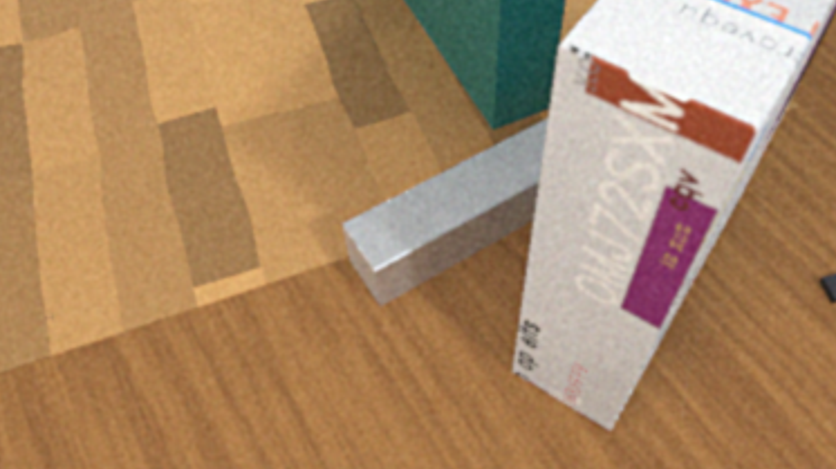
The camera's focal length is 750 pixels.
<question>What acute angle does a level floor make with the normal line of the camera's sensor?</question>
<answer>57 degrees</answer>
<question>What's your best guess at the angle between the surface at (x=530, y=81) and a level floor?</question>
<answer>90 degrees</answer>
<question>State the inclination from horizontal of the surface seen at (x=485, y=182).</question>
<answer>0 degrees</answer>
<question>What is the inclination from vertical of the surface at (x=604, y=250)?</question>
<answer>0 degrees</answer>
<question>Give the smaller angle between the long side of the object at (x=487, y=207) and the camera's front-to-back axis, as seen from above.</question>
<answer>63 degrees</answer>
